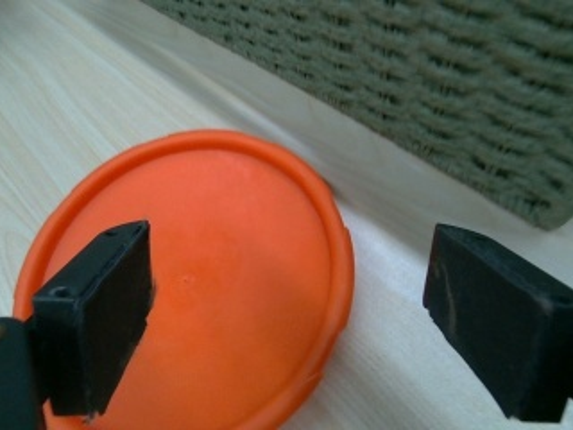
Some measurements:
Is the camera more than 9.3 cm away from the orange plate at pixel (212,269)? Yes.
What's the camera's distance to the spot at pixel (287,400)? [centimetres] 13.4 cm.
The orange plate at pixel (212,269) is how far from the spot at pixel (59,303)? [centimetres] 11.8 cm.
